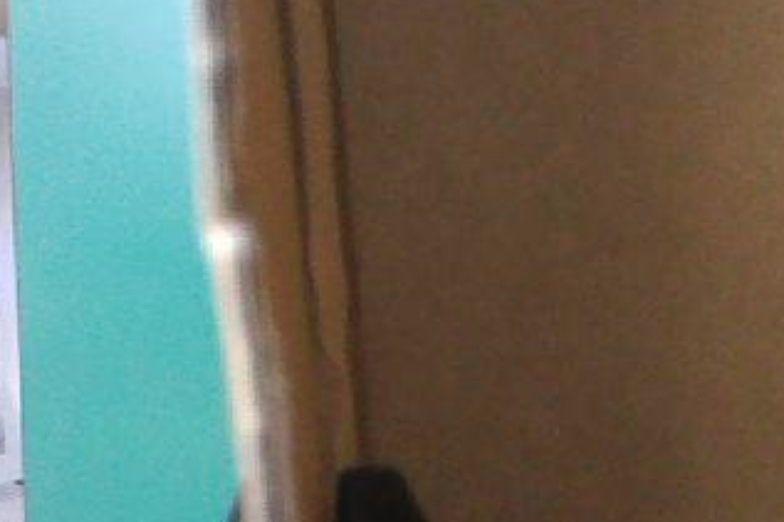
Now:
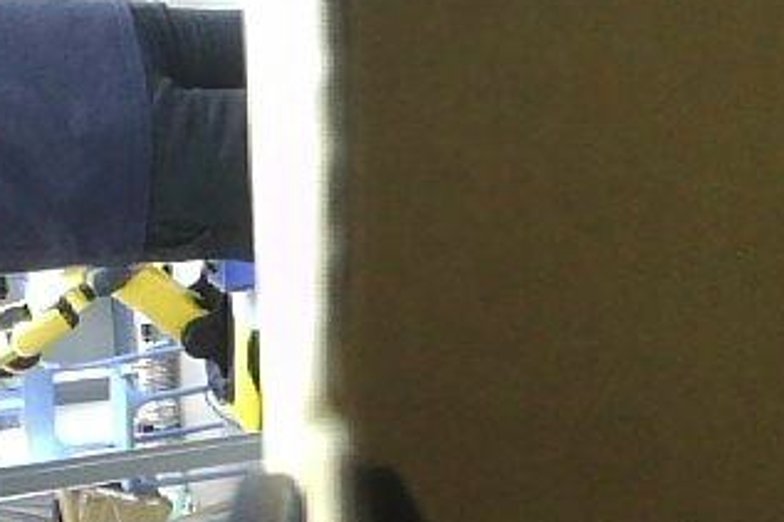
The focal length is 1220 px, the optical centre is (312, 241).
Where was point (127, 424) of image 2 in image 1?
out of view
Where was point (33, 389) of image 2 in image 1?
out of view
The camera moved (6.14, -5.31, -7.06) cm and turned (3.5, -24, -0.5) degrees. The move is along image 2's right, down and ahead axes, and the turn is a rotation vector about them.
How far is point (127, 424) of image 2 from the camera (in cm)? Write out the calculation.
Same point in image 1: out of view, so can't triangulate
Estimated depth ~ 504.5 cm
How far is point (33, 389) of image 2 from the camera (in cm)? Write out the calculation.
Same point in image 1: out of view, so can't triangulate
Estimated depth ~ 490.2 cm
